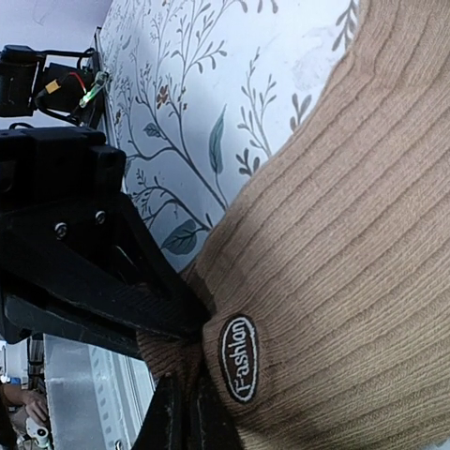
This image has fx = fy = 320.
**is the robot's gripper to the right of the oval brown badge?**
No

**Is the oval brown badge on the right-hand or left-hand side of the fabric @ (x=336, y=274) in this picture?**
Left

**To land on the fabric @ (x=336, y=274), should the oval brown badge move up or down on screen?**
Up

